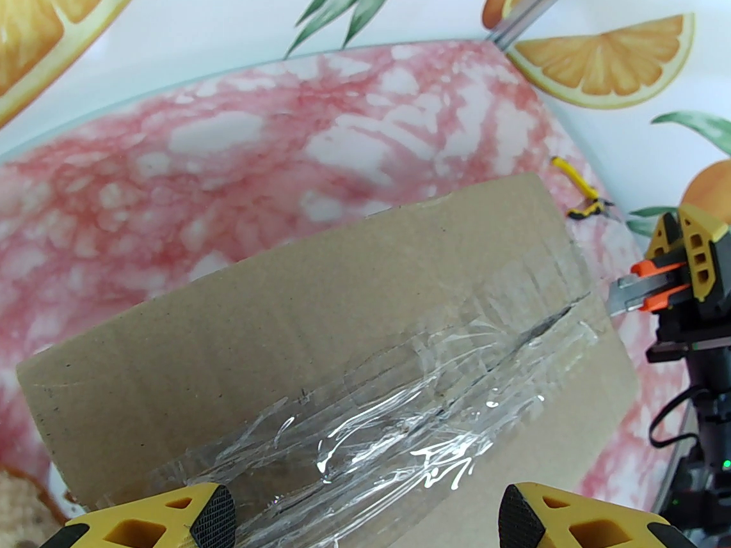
how far in front of the tool tip is the utility knife at column 639, row 293, along the approach
Roughly is fine. Answer: 117 mm
In which direction and by how much should the end effector translate sideways to align with the utility knife at column 639, row 293? Roughly is fine. Answer: right 164 mm
